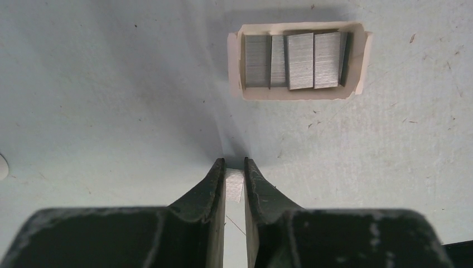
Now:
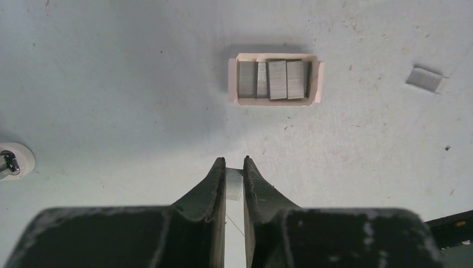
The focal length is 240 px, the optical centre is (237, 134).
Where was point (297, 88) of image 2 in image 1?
[328, 73]
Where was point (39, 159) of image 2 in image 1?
[12, 163]
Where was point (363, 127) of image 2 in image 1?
[421, 122]
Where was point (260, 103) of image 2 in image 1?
[274, 96]
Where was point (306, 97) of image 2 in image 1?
[341, 86]
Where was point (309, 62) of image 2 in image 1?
[349, 33]
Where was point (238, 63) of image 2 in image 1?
[243, 38]
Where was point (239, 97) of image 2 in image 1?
[245, 87]
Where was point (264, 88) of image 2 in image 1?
[281, 73]
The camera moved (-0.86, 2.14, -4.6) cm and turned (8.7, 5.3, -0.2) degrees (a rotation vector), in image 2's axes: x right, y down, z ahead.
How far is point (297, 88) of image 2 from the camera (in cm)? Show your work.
Match in image 1: (328, 73)
Lens distortion: small
Without the rotation = (328, 73) rotated by (-8.7, -5.3, 0.2) degrees = (302, 112)
Shift in y = 112 - 88 = 24 px
Pixels from centre = 112 - 134 = -22 px
Depth = (focal length × move down - pixels from centre × move ahead) / shift = (240 × 2.14 - (-22) × (-4.6)) / 24 = (513.6 - 101.2) / 24 = 412.4 / 24 = 17.2 cm
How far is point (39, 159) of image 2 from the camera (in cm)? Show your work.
Match in image 1: (12, 163)
Lens distortion: small
Without the rotation = (12, 163) rotated by (-8.7, -5.3, 0.2) degrees = (-43, 205)
Shift in x = -43 - 39 = -82 px
Pixels from centre = -43 - 237 = -280 px
Depth = (focal length × move right - pixels from centre × move ahead) / shift = (240 × (-0.86) - (-280) × (-4.6)) / (-82) = (-206.4 - 1288) / (-82) = -1494.4 / (-82) = 18.2 cm
